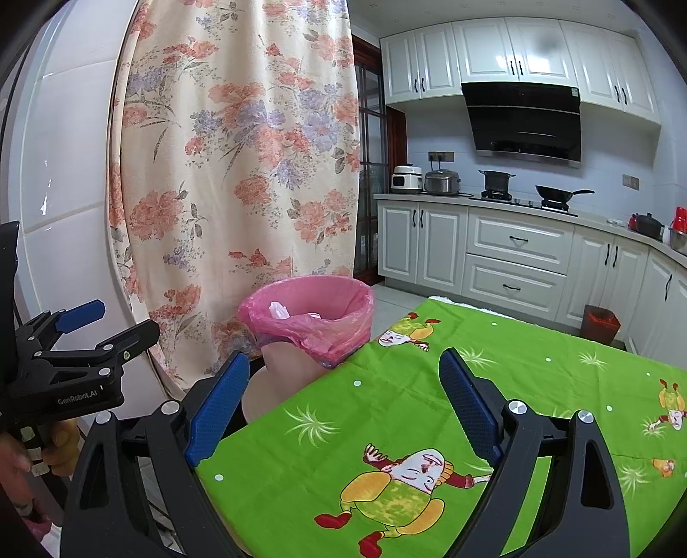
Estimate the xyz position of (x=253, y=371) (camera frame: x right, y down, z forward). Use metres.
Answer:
(-0.233, 0.225, 0.625)

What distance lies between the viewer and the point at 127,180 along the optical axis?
0.336m

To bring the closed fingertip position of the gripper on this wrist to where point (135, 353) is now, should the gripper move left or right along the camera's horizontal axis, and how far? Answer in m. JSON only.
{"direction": "left", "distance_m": 0.132}

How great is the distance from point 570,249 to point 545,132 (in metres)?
0.882

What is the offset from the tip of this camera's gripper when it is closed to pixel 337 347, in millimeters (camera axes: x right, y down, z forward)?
(-13, 63, 279)

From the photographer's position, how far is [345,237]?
0.794m

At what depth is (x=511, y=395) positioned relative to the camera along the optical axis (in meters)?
0.299

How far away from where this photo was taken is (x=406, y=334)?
0.482 m

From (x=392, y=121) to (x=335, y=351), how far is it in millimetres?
2424

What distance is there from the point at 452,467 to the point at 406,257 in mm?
1895

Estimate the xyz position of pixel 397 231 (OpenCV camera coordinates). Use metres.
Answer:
(0.411, -0.407, 2.024)

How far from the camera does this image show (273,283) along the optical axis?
0.555 metres

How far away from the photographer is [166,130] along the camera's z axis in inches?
13.82

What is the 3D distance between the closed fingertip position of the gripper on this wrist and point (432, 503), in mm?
207

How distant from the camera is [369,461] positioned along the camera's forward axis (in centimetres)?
24.4

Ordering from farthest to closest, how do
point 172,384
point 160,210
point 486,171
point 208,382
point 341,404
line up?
1. point 486,171
2. point 172,384
3. point 160,210
4. point 341,404
5. point 208,382

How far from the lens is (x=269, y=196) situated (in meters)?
0.546

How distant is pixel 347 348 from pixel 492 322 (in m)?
0.314

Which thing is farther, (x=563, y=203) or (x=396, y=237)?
(x=396, y=237)

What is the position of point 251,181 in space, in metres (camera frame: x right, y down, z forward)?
(-0.202, -0.221, 0.516)

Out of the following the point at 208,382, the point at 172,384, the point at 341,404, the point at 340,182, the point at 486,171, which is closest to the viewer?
the point at 208,382

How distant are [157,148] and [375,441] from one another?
58.9 cm

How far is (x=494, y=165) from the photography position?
176.5cm

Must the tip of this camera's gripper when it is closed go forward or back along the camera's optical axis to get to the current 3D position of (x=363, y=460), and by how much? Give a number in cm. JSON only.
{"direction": "forward", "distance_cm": 11.6}

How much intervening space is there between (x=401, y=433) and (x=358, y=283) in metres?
0.323

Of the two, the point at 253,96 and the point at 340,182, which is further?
the point at 340,182
